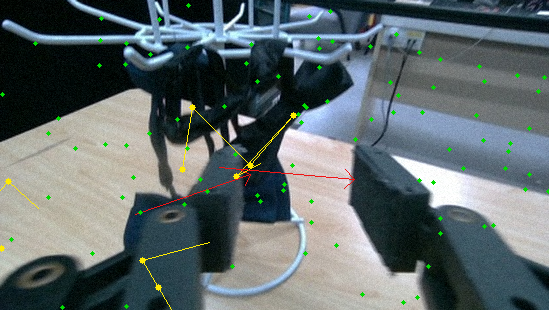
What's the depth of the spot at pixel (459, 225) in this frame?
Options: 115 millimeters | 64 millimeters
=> 64 millimeters
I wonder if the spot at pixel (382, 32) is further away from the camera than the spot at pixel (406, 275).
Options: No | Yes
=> Yes
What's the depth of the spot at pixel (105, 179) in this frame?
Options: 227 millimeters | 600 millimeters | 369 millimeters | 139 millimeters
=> 369 millimeters
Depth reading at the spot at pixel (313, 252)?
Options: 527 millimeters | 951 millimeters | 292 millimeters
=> 292 millimeters
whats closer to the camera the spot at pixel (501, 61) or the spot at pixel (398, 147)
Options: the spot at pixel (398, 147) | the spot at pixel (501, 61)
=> the spot at pixel (501, 61)
